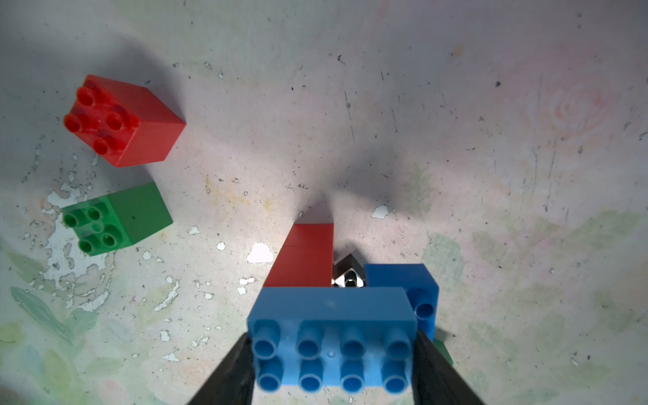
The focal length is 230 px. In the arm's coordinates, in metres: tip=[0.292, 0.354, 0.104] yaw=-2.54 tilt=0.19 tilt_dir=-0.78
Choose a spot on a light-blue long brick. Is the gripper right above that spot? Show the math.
Light-blue long brick: at (329, 316)
Spot straight below the gripper: (328, 339)
Error right in the picture ≈ 0.000 m
Error up in the picture ≈ 0.022 m
Picture right, in the arm's axes = (cos(yaw), sin(yaw)) = (cos(-2.54), sin(-2.54)) = (-0.824, -0.566)
Picture up, in the arm's axes = (-sin(yaw), cos(yaw)) = (0.566, -0.824)
Move = error right * picture right + error up * picture up = 0.000 * (-0.824, -0.566) + 0.022 * (0.566, -0.824) = (0.012, -0.018) m
Goal = tip + move = (0.292, 0.354) + (0.012, -0.018) = (0.304, 0.336) m
Length of the move = sqrt(0.012^2 + (-0.018)^2) = 0.022 m
Lined up (within 0.02 m)? 0.022 >= 0.02, so no
